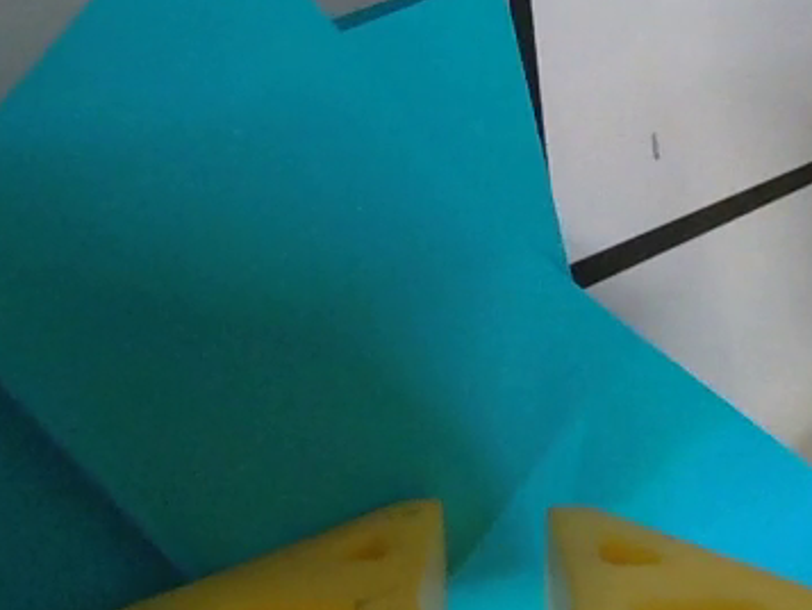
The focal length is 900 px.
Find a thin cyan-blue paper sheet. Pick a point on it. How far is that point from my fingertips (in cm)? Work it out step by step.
Where the fingertips would meet: at (489, 549), depth ≈ 9.4 cm
Thin cyan-blue paper sheet: at (244, 285), depth ≈ 7.5 cm
Forward = object depth - fingertip depth = 7.5 - 9.4 = -1.9 cm
Right of the fingertips ≈ -2.1 cm
Down from the fingertips ≈ -2.9 cm
Distance = sqrt(forward^2 + right^2 + down^2) = sqrt((-1.9)^2 + (-2.1)^2 + (-2.9)^2) = 4.1 cm
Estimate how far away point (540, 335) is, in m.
0.098
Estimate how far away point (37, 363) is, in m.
0.065
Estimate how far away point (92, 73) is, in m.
0.067
